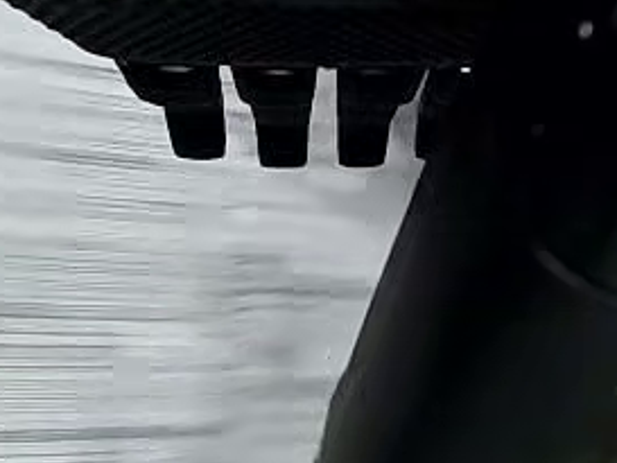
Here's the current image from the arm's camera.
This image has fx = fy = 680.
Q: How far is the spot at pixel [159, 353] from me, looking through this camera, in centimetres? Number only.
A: 64
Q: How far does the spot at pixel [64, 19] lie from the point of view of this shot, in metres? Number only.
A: 0.08
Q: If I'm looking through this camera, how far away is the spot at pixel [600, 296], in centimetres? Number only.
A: 5
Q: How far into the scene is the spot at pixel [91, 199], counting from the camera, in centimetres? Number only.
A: 70
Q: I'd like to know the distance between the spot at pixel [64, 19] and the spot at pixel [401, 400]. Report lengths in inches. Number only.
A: 2
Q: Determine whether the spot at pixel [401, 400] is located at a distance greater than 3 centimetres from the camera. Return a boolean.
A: true
